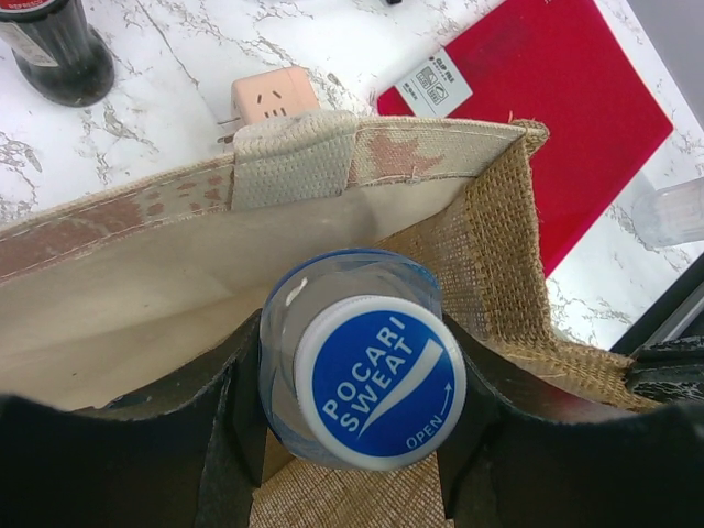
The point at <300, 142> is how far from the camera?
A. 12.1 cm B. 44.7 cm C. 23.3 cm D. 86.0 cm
A. 12.1 cm
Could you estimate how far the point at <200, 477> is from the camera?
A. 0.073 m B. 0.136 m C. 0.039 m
A. 0.073 m
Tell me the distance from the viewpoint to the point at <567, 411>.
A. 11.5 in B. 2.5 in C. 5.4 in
B. 2.5 in
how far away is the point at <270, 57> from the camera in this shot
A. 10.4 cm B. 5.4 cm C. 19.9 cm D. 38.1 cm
D. 38.1 cm
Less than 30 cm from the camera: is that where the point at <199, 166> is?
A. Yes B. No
A. Yes
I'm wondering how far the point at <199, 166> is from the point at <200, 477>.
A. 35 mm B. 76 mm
B. 76 mm
